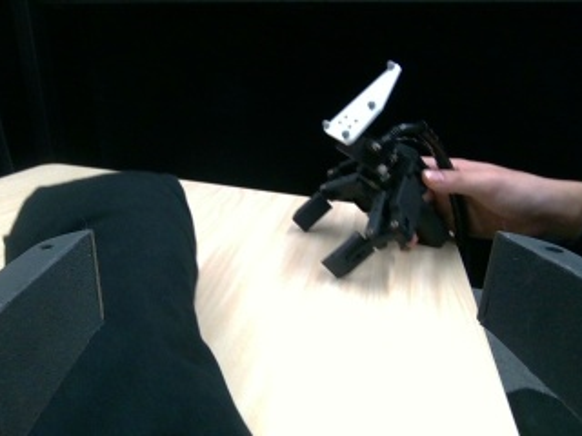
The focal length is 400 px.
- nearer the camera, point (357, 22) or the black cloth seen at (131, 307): The black cloth seen at (131, 307)
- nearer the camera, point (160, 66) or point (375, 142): Point (375, 142)
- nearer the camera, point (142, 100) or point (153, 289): Point (153, 289)
